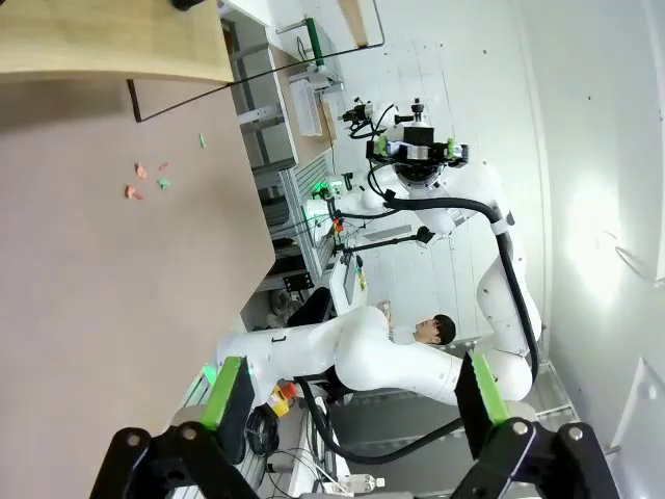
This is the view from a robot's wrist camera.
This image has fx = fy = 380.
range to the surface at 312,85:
2.03 m.
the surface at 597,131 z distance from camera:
2.00 m.
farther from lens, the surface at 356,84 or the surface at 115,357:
The surface at 356,84.
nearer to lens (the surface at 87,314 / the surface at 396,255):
The surface at 87,314.
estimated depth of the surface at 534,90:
2.77 m.
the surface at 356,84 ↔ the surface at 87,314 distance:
3.10 m.
